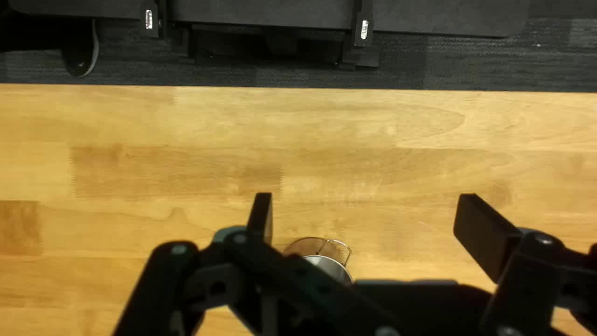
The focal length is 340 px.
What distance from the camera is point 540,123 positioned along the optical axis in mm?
424

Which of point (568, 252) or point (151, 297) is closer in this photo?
point (151, 297)

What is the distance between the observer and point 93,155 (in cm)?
43.7

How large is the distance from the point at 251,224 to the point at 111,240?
408 millimetres

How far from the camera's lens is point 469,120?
0.424 meters

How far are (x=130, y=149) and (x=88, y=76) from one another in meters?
0.930

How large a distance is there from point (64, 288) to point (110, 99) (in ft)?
0.879

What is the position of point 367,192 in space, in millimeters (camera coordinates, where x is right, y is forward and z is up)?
(87, 440, -30)

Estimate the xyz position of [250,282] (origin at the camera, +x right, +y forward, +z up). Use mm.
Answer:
(-15, 103, -34)

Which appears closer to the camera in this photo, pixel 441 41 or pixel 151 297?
pixel 151 297

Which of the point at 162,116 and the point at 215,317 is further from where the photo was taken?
the point at 215,317

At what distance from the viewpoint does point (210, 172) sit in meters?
0.438

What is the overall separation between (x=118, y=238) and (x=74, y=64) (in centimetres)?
94.0

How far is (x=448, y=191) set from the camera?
0.438 meters

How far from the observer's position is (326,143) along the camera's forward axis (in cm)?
43.1

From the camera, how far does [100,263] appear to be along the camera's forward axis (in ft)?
1.512

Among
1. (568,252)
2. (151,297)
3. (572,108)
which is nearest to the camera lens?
(151,297)

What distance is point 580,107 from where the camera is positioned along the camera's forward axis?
1.378 feet

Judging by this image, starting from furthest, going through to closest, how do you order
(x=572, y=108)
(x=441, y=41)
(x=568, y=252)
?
(x=441, y=41) > (x=572, y=108) > (x=568, y=252)

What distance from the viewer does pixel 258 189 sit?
441 millimetres

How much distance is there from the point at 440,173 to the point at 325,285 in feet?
1.280

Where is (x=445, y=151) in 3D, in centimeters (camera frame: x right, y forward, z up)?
(18.4, 43.0, 2.3)

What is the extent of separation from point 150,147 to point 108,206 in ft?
0.323
